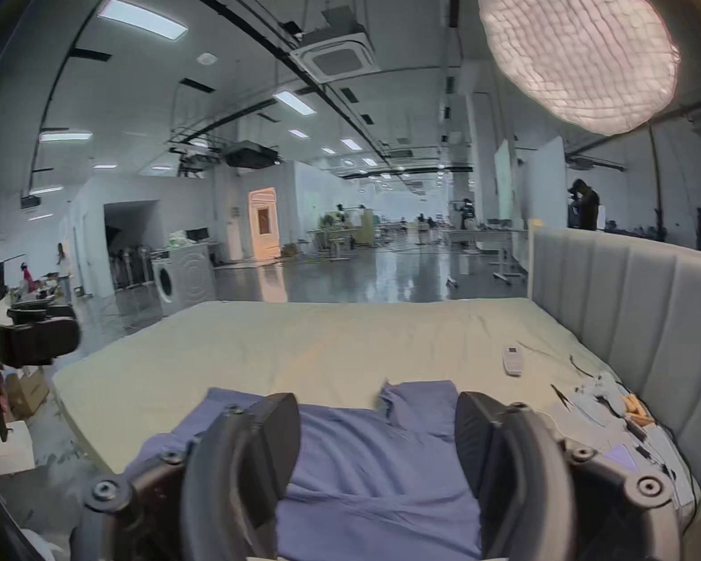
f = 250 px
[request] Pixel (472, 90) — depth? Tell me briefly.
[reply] Pixel (472, 90) sits about 3.67 m away.
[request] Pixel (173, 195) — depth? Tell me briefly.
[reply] Pixel (173, 195) sits about 5.98 m away.
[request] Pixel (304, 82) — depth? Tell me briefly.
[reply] Pixel (304, 82) sits about 4.03 m away.
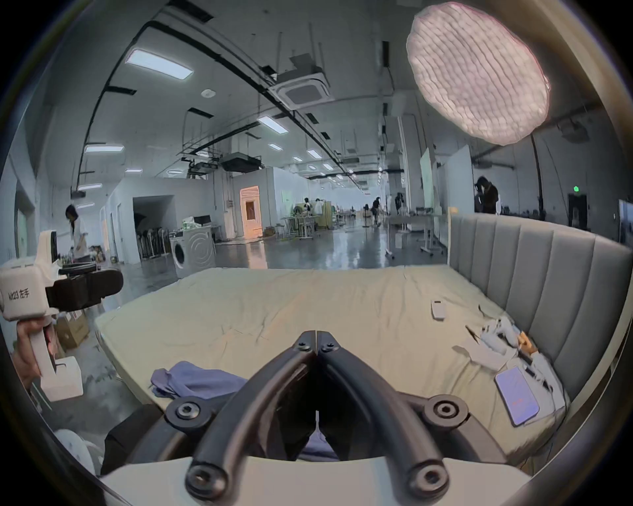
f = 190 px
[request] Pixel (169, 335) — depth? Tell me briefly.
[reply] Pixel (169, 335) sits about 0.55 m away.
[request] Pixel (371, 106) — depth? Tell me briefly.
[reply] Pixel (371, 106) sits about 5.25 m away.
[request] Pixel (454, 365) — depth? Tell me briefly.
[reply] Pixel (454, 365) sits about 0.34 m away.
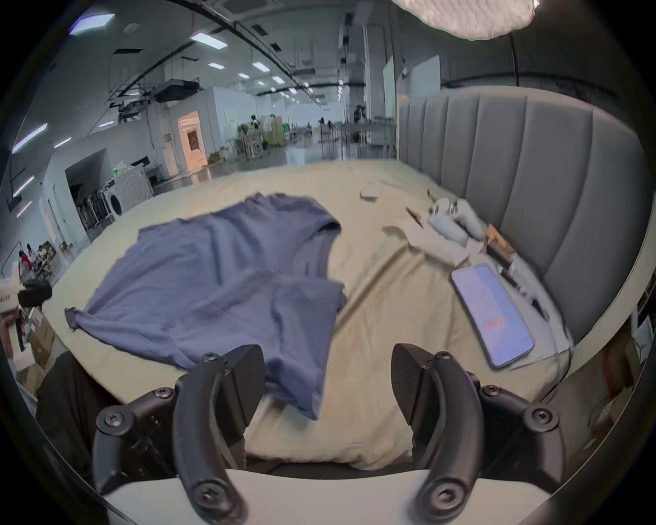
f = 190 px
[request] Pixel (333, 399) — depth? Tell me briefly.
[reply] Pixel (333, 399) sits about 0.16 m away.
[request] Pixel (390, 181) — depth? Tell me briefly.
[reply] Pixel (390, 181) sits about 0.63 m away.
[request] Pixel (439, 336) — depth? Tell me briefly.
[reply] Pixel (439, 336) sits about 0.20 m away.
